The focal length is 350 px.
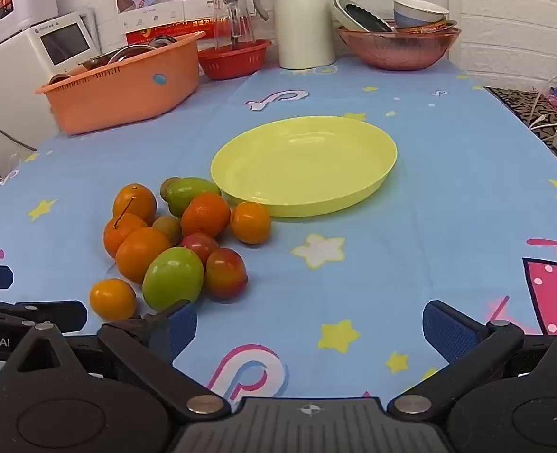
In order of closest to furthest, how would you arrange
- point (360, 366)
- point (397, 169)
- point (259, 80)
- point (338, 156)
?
1. point (360, 366)
2. point (397, 169)
3. point (338, 156)
4. point (259, 80)

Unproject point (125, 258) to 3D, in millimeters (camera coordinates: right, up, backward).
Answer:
(-106, -22, -228)

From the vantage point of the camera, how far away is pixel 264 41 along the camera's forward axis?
754 mm

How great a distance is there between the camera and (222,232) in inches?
11.26

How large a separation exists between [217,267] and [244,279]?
0.019m

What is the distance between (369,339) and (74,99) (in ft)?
2.027

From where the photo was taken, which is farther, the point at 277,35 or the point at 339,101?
the point at 277,35

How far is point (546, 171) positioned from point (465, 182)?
0.105m

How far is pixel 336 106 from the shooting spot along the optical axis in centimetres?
48.5

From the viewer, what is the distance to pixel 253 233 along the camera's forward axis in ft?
0.842

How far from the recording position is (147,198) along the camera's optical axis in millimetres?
296

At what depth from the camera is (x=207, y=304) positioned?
0.230m

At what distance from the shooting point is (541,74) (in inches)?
26.80

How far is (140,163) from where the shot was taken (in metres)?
0.428

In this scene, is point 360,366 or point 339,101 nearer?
point 360,366

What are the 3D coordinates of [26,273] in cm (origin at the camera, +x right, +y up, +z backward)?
(-25.2, -4.8, -28.4)

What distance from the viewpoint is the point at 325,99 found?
0.510m

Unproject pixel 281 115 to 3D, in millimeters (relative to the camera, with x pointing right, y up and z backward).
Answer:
(3, 157, -484)

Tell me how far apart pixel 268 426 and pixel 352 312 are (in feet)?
0.535

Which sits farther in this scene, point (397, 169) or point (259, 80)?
point (259, 80)

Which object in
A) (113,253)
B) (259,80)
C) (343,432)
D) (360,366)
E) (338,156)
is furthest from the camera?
(259,80)

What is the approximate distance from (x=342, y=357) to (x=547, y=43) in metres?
0.957

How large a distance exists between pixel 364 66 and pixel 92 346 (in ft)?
2.397
